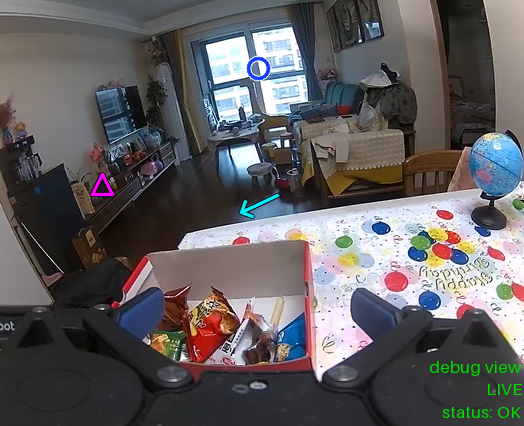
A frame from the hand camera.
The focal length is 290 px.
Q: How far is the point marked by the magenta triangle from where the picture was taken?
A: 9.1 feet.
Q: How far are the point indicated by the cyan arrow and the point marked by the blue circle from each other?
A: 10.5 feet.
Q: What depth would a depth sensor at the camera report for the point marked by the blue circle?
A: 15.0 feet.
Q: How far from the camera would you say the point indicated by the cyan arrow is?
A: 8.4 feet.
